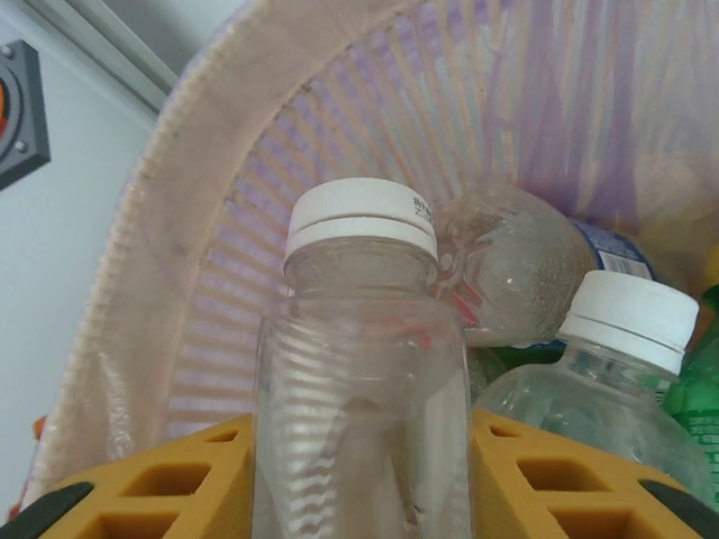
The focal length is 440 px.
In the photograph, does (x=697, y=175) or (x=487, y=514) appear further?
(x=697, y=175)

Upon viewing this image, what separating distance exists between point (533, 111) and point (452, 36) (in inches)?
1.49

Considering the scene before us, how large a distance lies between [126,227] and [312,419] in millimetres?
49

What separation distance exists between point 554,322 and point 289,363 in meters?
0.10

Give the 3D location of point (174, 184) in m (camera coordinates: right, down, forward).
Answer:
(-0.036, -0.017, 0.088)

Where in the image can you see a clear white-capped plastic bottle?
[361, 338]

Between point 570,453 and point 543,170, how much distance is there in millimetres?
102

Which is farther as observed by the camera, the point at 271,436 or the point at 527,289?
the point at 527,289

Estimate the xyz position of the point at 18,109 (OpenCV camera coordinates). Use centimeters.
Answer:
(-22.7, -10.8, 29.6)

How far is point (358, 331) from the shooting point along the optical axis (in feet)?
0.24

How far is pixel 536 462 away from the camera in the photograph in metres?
0.07

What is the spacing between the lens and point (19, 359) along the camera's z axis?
1.040ft

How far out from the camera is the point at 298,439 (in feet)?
0.22

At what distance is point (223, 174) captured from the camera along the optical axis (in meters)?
0.10

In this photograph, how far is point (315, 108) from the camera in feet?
0.34

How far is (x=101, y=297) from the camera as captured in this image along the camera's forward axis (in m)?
0.08

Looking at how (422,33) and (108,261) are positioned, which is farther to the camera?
(422,33)

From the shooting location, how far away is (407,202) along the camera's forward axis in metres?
0.09
